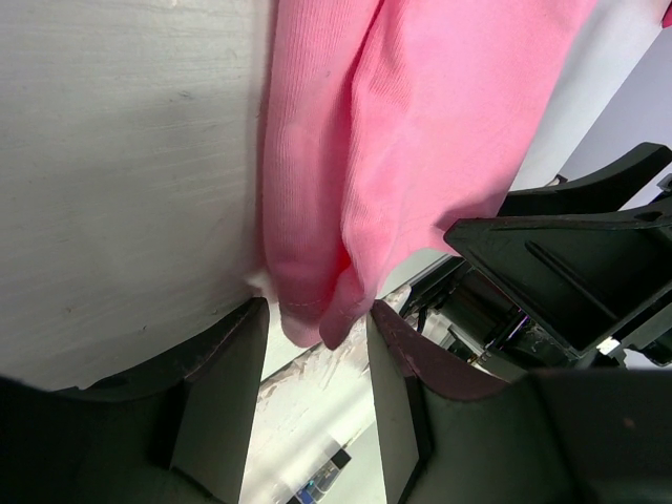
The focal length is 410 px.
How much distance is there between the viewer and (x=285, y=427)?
0.30 metres

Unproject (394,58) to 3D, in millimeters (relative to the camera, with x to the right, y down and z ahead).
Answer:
(14, -46, 93)

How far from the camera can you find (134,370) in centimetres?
8.3

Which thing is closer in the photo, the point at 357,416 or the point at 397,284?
the point at 397,284

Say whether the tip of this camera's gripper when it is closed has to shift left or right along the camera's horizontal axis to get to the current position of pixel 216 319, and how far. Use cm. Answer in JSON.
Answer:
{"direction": "left", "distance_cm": 3.3}

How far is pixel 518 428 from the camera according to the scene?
42 millimetres

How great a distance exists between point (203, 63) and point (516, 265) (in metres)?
0.17

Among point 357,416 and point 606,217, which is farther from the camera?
point 357,416

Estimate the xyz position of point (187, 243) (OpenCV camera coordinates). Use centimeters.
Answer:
(-3.6, -0.4, 10.2)

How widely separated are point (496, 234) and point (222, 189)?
0.14 m

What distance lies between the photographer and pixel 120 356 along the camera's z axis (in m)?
0.11

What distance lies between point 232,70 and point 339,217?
53 millimetres

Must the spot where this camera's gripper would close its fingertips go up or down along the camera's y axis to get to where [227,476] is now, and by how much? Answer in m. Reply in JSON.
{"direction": "down", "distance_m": 0.036}

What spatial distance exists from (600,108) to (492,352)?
1.004 feet

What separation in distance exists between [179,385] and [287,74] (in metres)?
0.06

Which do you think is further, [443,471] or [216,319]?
[216,319]

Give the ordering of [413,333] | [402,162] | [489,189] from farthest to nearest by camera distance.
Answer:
[489,189] → [402,162] → [413,333]

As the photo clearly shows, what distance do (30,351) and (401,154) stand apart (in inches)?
4.26

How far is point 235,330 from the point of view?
11.0 cm

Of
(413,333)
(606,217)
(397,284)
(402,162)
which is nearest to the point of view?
(413,333)

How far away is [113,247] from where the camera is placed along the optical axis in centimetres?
8.6

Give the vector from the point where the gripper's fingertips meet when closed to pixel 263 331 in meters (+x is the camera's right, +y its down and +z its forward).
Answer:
(-0.020, 0.010, 0.002)

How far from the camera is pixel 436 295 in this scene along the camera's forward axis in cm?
36.1

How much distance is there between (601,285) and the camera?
0.18 m

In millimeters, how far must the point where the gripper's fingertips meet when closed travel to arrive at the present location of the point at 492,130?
101

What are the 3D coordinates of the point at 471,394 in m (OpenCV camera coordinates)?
(0.022, 0.021, 0.063)

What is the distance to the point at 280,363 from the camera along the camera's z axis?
213 mm
